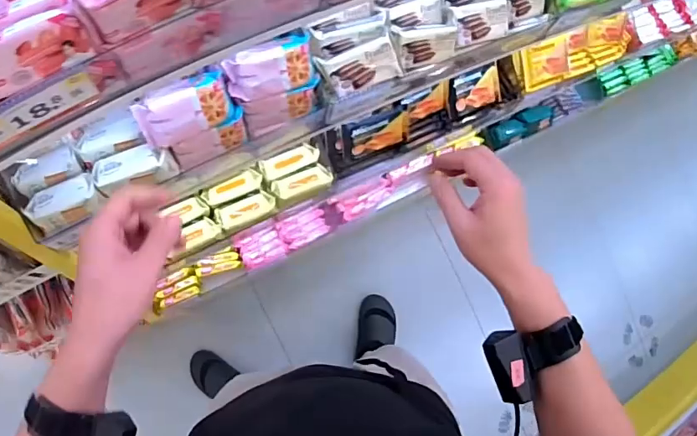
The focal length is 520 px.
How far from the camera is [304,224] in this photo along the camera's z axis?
115.2 cm

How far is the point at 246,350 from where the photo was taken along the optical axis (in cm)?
151.1

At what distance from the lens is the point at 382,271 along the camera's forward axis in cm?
164.8

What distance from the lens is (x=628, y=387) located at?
5.753ft

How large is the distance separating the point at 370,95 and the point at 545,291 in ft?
1.25

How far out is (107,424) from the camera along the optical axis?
1.129ft

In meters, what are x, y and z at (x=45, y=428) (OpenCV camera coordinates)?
(-0.242, 0.171, 0.340)

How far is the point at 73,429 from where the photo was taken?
0.35m

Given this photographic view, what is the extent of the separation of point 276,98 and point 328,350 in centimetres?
109.0

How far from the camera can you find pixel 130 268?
38.4cm

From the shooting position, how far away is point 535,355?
445mm

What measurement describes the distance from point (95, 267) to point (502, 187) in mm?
361

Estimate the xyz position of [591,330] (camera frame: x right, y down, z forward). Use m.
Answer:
(0.972, 0.424, 1.844)

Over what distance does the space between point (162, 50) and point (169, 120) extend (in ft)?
0.49

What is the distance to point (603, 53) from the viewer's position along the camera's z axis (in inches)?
43.57

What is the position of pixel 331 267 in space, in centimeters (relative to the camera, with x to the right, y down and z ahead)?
(-5.4, 15.7, 162.8)
